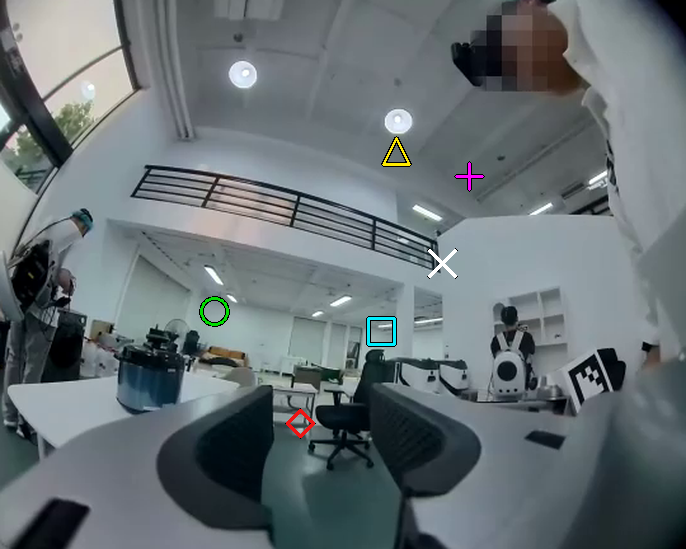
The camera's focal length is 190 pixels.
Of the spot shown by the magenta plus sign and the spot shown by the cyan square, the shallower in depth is the spot shown by the magenta plus sign.
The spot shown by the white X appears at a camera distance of 389 centimetres.
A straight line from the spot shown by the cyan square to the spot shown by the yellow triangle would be 659 centimetres long.
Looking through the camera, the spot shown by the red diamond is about 218 centimetres away.
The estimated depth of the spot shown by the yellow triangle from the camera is 476 centimetres.
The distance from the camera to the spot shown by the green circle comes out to 643 centimetres.
